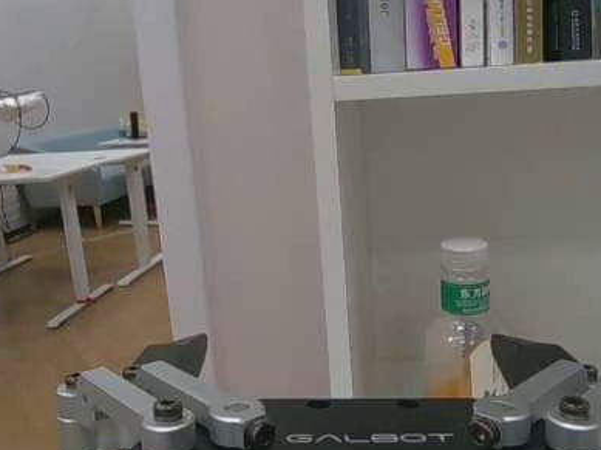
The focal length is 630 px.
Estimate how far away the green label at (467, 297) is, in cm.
50.7
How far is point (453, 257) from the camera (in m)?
0.502
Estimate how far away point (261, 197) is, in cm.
75.4
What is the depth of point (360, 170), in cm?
65.9
